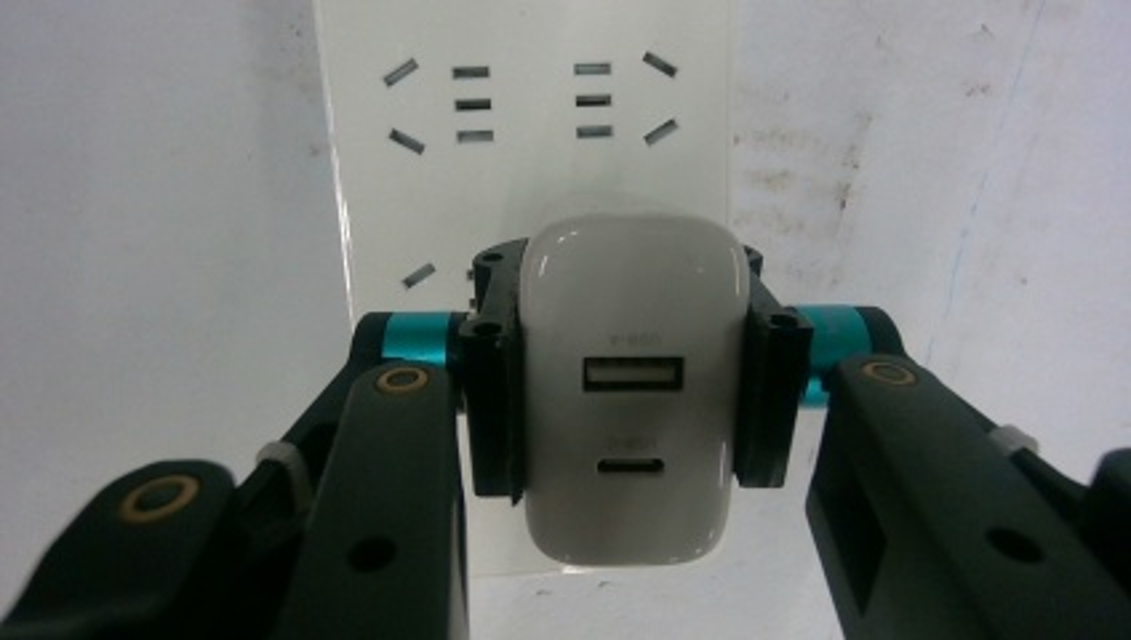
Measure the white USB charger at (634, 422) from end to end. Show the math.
Real span: about 5.5 cm
Edge pixels: (634, 217), (634, 564)
Apparent span = 564 - 217 = 347 px
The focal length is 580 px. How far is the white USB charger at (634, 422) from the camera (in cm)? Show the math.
Depth = focal length * real span / apparent span = 580 * 5.5 / 347 = 9.2 cm
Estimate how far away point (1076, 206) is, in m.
0.164
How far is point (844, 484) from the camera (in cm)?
7.0
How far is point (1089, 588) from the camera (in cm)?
4.4
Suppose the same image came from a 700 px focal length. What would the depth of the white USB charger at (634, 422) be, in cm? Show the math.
Depth = focal length * real span / apparent span = 700 * 5.5 / 347 = 11.1 cm
